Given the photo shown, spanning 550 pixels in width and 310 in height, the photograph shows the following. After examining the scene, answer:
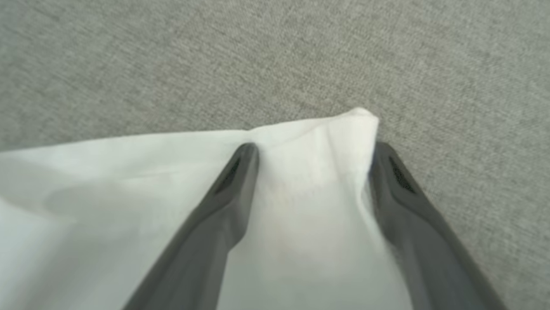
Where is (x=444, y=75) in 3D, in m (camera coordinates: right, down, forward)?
(0.060, -0.028, 0.105)

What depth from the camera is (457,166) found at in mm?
102

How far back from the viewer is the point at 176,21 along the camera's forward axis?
10.4 cm

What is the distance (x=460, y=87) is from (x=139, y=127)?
0.359 feet

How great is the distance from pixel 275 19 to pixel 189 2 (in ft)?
0.097

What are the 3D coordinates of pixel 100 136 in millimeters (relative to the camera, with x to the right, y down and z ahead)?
(-54, -6, 100)

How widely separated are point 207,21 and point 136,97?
34 millimetres

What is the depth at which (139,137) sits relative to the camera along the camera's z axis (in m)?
0.100

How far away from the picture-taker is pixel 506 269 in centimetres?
10.0

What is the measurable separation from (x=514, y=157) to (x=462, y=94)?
0.028 metres

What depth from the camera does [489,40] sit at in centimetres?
10.8

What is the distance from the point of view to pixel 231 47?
10.3cm

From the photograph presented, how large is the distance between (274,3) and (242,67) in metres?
0.026

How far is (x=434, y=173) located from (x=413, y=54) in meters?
0.042

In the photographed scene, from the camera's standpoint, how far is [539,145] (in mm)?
104

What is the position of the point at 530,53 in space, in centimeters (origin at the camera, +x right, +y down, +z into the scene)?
(9.7, -3.9, 10.8)

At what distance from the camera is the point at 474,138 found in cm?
10.3

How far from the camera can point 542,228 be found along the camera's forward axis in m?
0.101
